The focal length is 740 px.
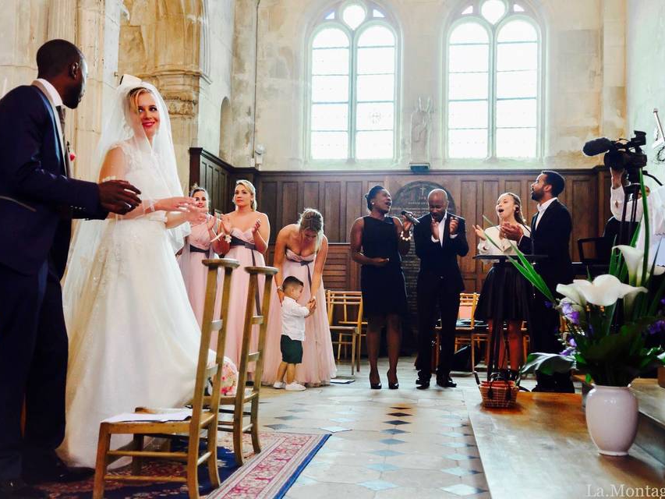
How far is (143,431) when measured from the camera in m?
2.67

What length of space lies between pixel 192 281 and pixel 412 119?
6.94 metres

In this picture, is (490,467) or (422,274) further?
(422,274)

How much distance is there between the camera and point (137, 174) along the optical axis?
3767 millimetres

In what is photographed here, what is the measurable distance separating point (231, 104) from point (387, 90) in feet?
9.12

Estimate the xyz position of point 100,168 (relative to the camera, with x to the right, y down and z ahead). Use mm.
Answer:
(-1188, -418, 3756)

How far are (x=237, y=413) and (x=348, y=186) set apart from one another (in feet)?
31.1

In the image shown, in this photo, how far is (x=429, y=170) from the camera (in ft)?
41.0

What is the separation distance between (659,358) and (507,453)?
77 cm

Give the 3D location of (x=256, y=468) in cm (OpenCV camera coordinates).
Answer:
(-36, 104, 348)

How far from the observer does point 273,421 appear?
4.91 meters

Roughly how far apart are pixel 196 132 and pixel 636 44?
689 cm

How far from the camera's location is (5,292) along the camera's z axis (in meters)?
2.77

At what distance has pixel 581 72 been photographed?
40.7 feet

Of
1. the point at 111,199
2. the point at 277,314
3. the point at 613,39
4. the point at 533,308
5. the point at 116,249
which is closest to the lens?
the point at 111,199

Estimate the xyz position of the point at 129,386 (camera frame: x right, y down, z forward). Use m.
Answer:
(-0.95, 0.64, 3.41)

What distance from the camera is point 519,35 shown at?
1300 cm

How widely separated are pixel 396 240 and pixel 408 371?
2.72 meters

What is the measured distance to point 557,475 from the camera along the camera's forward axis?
112 inches

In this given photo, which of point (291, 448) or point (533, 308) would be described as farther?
point (533, 308)

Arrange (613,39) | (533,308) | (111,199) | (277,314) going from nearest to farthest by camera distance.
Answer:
(111,199)
(533,308)
(277,314)
(613,39)

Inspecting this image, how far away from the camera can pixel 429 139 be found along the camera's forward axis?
41.6 ft

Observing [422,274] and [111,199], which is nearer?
[111,199]
